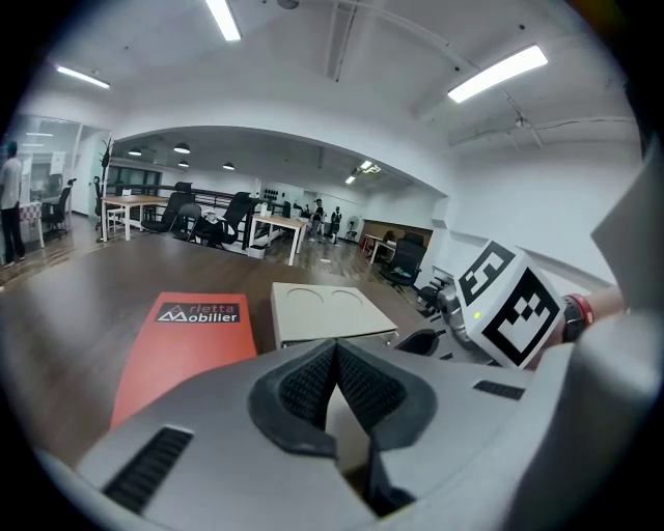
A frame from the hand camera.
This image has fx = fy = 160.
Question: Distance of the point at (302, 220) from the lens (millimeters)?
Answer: 4571 millimeters

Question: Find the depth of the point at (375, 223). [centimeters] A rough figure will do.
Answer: 568 centimeters

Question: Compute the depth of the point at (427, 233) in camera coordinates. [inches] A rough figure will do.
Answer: 128 inches

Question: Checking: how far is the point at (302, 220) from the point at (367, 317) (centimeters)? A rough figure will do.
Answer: 460 centimeters

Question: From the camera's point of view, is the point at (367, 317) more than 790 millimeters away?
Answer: no

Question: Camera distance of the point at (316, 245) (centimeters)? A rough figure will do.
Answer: 486 centimeters

